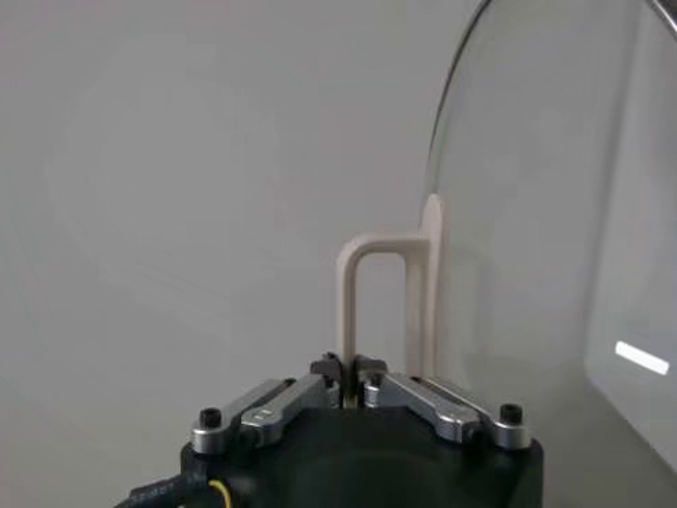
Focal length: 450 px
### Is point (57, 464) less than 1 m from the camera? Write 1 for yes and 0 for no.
1

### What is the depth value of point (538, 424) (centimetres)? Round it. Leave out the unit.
61

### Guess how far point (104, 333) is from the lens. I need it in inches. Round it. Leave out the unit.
24

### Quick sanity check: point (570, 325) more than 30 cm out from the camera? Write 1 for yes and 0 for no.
1

